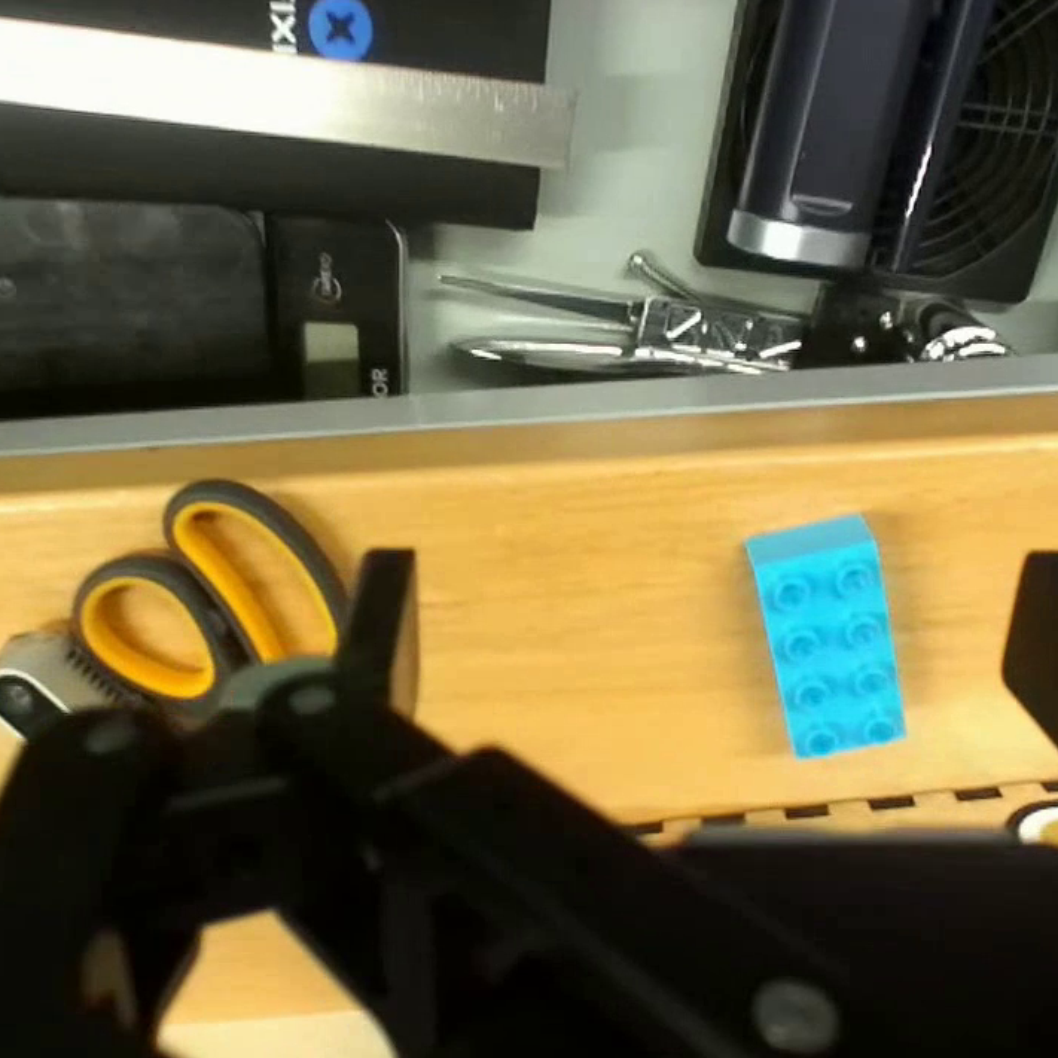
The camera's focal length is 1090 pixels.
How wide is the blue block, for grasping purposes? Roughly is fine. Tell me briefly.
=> The blue block: about 3 cm.
